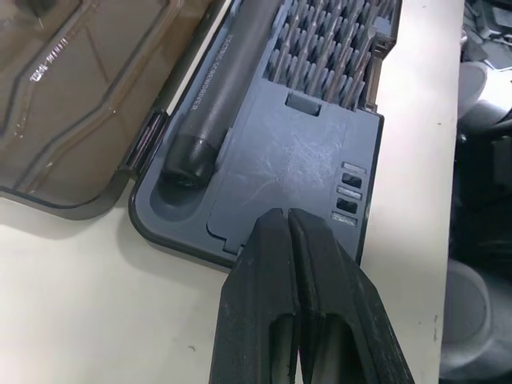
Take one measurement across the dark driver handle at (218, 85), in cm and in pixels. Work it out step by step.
Actual span ≈ 1.5 cm
Endpoints: (205, 80), (243, 96)
Span in pixels = √((243 − 205)² + (96 − 80)²) = 41 px
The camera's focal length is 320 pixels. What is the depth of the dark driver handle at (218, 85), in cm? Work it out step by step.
Depth = focal length × actual span ÷ span in pixels = 320 × 1.5 ÷ 41 = 11.7 cm
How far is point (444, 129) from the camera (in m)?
0.16
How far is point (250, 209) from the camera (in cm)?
10.6
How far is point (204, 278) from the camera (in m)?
0.11
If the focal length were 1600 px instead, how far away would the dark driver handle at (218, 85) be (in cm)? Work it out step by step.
Depth = focal length × actual span ÷ span in pixels = 1600 × 1.5 ÷ 41 = 58.5 cm
